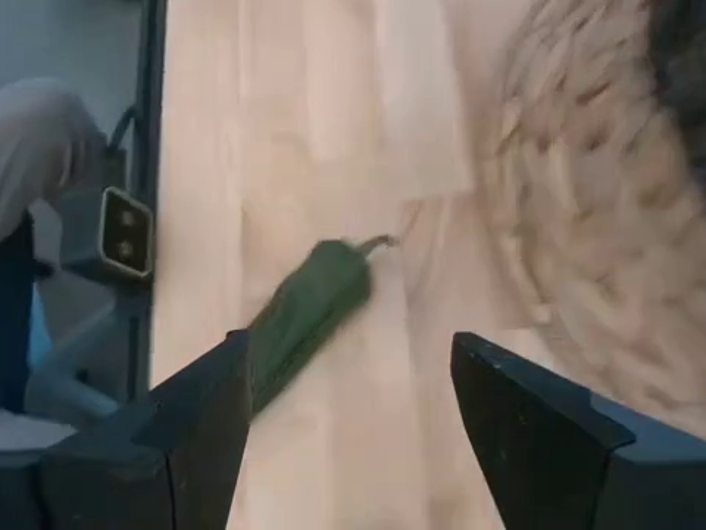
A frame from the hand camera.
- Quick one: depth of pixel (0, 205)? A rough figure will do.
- 0.63 m
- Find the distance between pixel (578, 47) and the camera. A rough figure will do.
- 0.28 m
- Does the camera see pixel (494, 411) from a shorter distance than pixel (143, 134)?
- Yep
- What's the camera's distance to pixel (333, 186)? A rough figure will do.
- 0.28 m
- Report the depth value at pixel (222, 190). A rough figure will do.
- 0.29 m
